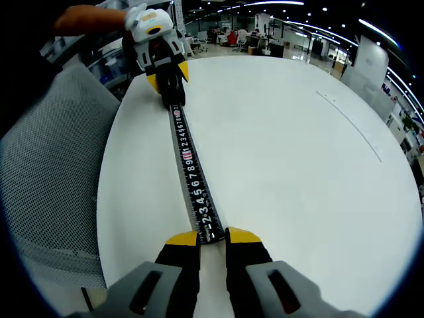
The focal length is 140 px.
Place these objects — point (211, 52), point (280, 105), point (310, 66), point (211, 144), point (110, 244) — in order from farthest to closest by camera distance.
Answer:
point (211, 52), point (310, 66), point (280, 105), point (211, 144), point (110, 244)

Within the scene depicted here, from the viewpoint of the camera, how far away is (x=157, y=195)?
151 millimetres

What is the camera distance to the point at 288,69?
44.5cm

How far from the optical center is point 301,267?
93 millimetres

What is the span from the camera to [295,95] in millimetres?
283

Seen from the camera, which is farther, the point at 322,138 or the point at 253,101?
the point at 253,101

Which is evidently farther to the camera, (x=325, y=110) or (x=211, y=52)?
(x=211, y=52)

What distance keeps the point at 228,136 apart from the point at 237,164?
0.162 ft

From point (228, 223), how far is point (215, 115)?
176 millimetres

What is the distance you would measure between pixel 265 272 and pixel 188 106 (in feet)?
0.898

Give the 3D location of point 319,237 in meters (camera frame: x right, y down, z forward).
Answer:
(0.120, 0.085, 0.108)

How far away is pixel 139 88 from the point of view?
356mm

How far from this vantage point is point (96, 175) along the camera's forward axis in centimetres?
18.9

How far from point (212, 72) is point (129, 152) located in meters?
0.347

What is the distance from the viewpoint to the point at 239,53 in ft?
10.349

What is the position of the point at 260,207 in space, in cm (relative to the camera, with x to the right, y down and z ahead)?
(5.0, 4.7, 13.8)

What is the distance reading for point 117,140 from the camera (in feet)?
0.704

